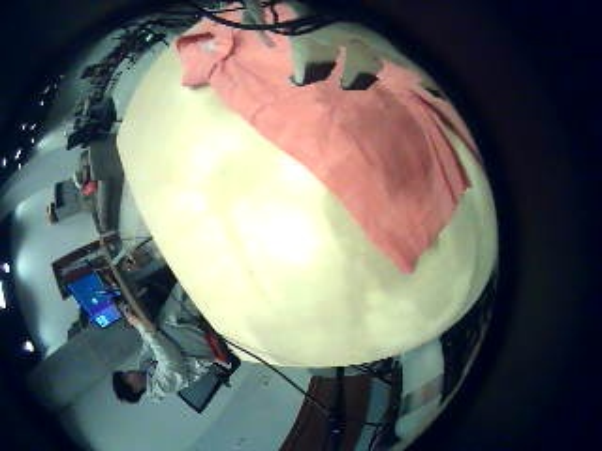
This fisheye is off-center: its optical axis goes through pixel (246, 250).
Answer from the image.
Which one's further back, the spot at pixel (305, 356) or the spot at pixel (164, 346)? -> The spot at pixel (164, 346) is the more distant one.
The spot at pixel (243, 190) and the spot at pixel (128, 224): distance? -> roughly 128 inches
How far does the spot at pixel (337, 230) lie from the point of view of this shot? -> The spot at pixel (337, 230) sits about 5 inches away.
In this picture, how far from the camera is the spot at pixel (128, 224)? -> It's about 91 inches away.
